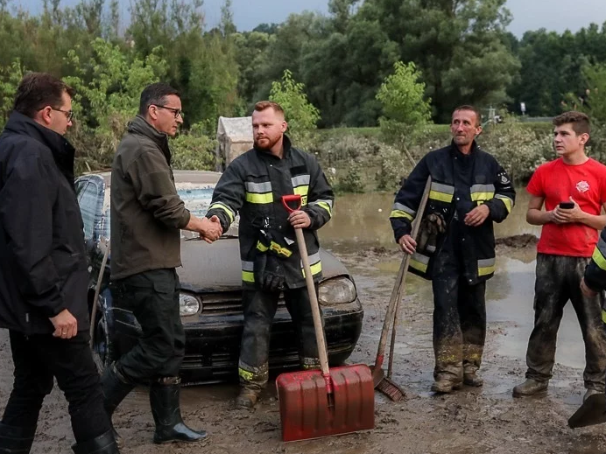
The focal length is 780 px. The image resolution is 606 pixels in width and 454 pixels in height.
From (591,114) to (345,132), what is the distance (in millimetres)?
7949

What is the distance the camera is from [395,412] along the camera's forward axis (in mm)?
5193

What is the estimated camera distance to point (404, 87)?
22060 millimetres

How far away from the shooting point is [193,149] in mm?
19248

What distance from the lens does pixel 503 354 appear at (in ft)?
21.2

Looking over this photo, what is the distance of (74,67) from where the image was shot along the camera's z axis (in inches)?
890

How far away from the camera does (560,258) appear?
16.9 ft

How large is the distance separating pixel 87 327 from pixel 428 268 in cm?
270

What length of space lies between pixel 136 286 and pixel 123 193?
1.75 feet

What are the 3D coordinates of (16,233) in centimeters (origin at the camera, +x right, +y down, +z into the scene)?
(-123, 3, 342)

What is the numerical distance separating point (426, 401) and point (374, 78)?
1549 inches

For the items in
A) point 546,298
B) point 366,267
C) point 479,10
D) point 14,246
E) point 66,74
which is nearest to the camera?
point 14,246

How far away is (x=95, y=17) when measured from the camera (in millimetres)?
28356

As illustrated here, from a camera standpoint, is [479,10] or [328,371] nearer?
[328,371]

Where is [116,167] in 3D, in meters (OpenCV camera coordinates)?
(-1.06, -0.34, 4.51)

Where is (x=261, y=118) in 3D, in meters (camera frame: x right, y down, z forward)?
(-0.28, -0.73, 5.32)

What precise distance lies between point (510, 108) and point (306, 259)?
205 ft

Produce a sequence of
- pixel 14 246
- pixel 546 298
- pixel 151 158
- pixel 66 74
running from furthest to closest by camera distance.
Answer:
pixel 66 74
pixel 546 298
pixel 151 158
pixel 14 246

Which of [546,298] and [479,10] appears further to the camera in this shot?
[479,10]

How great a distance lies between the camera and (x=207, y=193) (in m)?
6.70

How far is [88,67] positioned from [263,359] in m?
19.2

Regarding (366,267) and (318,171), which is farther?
(366,267)

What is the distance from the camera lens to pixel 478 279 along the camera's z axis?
17.9ft
